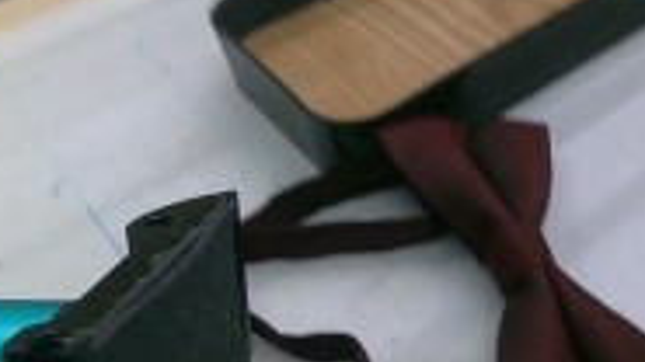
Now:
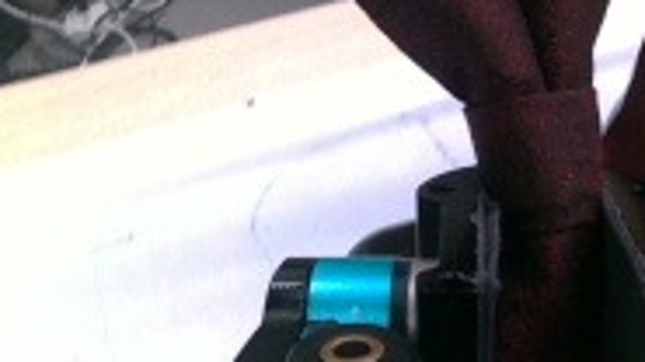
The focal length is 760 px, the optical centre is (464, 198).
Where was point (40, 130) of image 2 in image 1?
out of view
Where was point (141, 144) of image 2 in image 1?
[31, 26]
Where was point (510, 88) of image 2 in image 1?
moved
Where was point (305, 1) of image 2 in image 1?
hidden
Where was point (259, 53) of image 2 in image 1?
out of view
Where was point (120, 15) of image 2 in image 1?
out of view
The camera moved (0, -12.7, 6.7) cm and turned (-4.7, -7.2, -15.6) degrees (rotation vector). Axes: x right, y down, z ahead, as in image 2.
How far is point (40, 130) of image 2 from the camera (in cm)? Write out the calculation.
Match in image 1: out of view, so can't triangulate
Depth by eye ≈ 30.7 cm
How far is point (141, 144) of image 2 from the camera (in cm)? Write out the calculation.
Match in image 1: (31, 26)
Lens distortion: small
With the camera's turn undone = (31, 26) rotated by (4.7, 7.2, 15.6) degrees = (206, -124)
Parallax in y = -124 - 144 = -268 px
Pixels from centre = -124 - 198 = -322 px
Depth = (focal length * move down - pixels from centre * move ahead) / parallax = (760 * (-12.7) - (-322) * 6.7) / (-268) = (-9652 - (-2157.4)) / (-268) = -7494.6 / (-268) = 28.0 cm
